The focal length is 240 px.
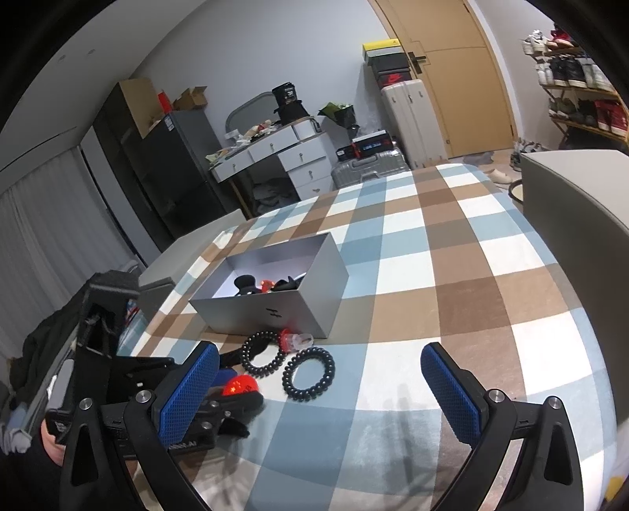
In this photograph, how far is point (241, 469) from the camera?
142mm

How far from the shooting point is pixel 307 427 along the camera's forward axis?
16.1 cm

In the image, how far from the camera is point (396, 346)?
0.625 feet

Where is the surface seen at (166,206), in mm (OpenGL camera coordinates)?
(-1643, 702, -2119)

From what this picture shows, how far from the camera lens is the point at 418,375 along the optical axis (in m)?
0.161

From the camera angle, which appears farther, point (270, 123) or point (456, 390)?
point (270, 123)

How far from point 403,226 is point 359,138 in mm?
1207

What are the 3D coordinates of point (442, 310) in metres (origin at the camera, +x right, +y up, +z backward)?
(0.110, -0.033, -0.198)

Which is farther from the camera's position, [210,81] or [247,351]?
[210,81]

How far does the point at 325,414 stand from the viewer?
166 millimetres

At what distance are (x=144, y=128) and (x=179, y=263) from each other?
2285 millimetres

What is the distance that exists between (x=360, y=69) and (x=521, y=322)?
2.176 m

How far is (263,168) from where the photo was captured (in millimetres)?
2132

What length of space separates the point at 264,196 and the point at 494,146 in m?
2.188

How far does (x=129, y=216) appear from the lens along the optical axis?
2.283 m

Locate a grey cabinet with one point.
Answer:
(570, 189)

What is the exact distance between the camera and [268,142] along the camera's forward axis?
1571mm

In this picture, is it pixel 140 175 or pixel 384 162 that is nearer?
pixel 384 162
